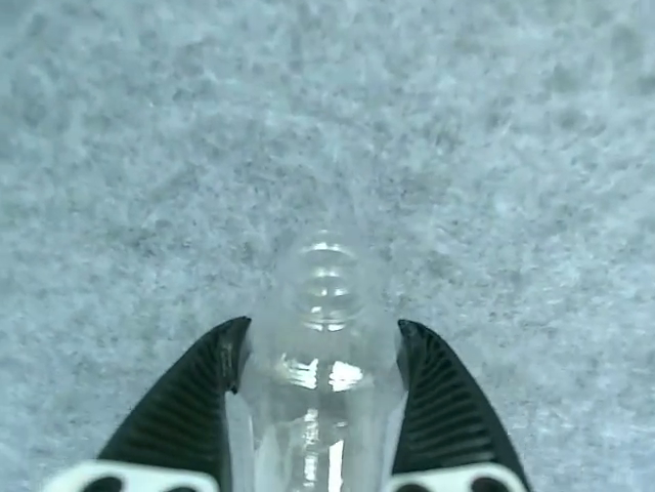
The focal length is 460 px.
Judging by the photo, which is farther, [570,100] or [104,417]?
[104,417]

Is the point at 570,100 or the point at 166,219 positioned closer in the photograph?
the point at 570,100

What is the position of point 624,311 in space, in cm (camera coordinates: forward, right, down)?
(12.2, 7.5, 1.7)

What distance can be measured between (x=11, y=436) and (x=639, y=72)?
0.225 meters

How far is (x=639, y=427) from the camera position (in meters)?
0.142

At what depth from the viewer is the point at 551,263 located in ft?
0.385

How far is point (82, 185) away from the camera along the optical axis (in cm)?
11.8

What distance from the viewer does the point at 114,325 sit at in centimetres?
14.0

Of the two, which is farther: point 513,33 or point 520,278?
point 520,278

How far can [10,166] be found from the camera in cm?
11.7

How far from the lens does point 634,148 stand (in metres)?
0.102

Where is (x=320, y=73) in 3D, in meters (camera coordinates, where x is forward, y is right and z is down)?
(0.100, -0.004, -0.037)

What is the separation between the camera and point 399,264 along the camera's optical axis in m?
0.121

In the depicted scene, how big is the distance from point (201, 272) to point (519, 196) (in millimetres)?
85

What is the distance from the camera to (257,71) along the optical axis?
10.1 centimetres

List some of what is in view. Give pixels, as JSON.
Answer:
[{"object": "clear open bottle", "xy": [325, 359]}]

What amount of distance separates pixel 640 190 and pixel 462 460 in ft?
0.245
